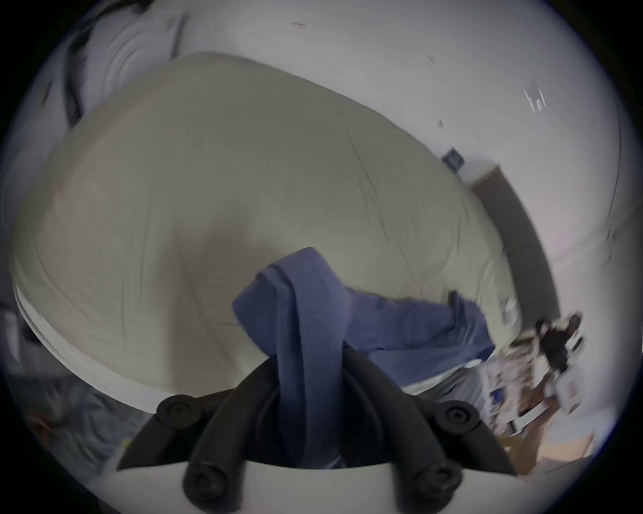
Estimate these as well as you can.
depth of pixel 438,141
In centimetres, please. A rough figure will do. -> around 93 centimetres
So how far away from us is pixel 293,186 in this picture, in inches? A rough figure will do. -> around 12 inches
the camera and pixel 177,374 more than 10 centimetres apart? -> yep
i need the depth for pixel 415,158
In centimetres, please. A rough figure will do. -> around 65 centimetres
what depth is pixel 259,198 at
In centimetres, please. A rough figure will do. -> around 26 centimetres
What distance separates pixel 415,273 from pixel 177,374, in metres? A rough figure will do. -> around 0.41 metres
